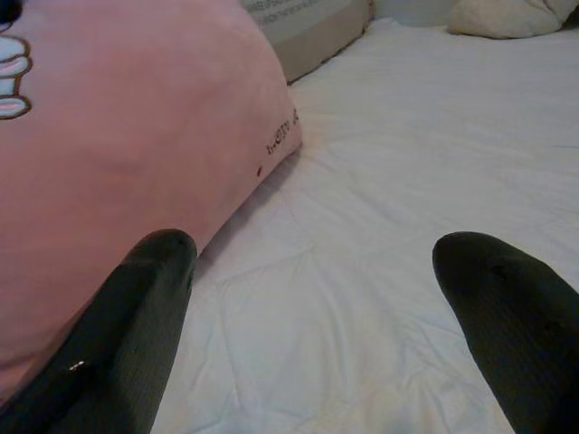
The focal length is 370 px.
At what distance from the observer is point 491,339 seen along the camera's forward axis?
7.9 cm

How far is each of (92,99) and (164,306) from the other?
0.641ft

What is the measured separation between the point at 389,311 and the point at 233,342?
0.104 metres

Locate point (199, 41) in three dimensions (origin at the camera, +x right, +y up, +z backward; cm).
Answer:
(-7.1, 13.8, -29.0)

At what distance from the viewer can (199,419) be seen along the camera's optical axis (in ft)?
0.655

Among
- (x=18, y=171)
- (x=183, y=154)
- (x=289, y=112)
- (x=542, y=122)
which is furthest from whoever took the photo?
(x=542, y=122)

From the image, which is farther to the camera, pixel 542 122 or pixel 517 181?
pixel 542 122

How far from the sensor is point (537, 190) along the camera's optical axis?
13.66 inches

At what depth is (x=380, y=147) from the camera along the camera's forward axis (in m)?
0.443

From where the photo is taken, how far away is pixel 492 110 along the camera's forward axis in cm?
50.4

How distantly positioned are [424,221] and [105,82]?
0.267m

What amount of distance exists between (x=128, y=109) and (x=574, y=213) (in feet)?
1.194

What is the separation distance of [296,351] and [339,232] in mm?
121

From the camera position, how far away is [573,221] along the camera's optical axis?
1.007 feet

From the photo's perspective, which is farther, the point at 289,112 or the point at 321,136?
the point at 321,136

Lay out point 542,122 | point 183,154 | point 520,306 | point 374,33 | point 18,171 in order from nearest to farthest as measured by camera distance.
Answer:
1. point 520,306
2. point 18,171
3. point 183,154
4. point 542,122
5. point 374,33

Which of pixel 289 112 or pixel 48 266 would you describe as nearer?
pixel 48 266

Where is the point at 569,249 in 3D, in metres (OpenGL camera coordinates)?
(0.215, -0.026, -0.281)

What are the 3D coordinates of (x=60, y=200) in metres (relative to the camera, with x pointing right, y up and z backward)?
(-0.129, 0.008, -0.205)

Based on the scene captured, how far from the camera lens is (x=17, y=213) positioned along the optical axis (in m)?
0.192

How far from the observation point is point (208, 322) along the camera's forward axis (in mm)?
249

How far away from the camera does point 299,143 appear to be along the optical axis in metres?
0.441
